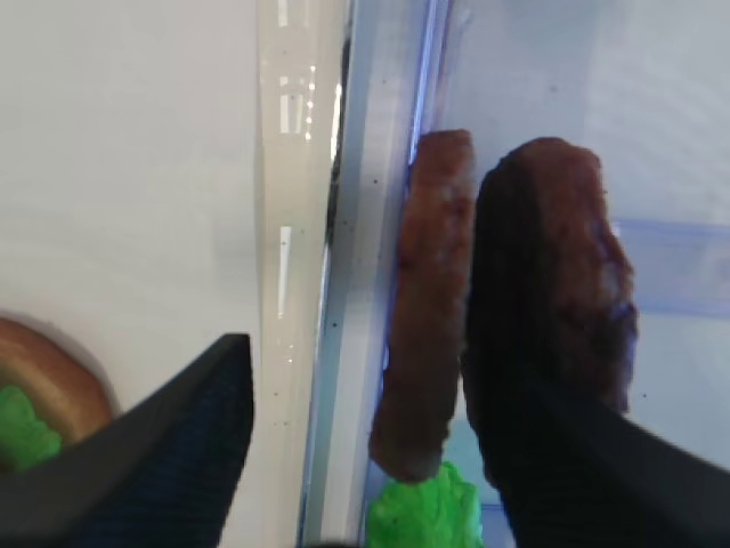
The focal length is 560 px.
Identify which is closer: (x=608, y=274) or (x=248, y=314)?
(x=608, y=274)

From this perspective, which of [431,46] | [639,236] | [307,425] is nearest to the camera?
[431,46]

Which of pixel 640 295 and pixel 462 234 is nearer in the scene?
pixel 462 234

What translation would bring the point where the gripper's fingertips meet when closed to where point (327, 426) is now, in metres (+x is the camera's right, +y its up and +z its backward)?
(-0.015, -0.042, -0.097)

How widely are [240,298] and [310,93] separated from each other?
0.075 meters

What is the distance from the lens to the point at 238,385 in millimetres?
108

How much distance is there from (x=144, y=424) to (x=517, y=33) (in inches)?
6.04

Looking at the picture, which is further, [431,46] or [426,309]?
[431,46]

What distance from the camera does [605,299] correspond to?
10.2 centimetres

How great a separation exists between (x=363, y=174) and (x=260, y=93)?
42mm

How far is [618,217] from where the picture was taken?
0.638 ft

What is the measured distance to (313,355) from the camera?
0.207 meters

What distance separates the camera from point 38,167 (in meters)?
0.181

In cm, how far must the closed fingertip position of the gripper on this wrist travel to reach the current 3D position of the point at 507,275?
4.4

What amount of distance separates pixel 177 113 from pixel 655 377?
0.651 ft

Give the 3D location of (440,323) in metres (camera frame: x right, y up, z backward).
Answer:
(0.013, -0.012, -0.101)

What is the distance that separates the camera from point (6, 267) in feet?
0.629

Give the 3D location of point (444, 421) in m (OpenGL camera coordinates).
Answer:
(0.015, -0.032, -0.107)

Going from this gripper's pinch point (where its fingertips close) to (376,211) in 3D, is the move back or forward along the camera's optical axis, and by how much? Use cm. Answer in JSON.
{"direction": "forward", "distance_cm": 7.0}

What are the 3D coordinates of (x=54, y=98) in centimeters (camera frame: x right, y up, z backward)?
(-9.8, 4.9, -17.5)

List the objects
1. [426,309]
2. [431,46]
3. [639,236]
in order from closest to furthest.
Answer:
[426,309] < [431,46] < [639,236]

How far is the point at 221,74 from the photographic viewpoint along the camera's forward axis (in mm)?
174

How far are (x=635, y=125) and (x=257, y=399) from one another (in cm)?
16.4

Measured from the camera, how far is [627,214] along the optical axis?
0.637 feet

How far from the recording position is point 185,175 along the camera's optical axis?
18.3 cm

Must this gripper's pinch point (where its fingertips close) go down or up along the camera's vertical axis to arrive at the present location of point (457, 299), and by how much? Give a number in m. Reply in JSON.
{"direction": "up", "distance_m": 0.017}

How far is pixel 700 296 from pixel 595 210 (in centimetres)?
12.2
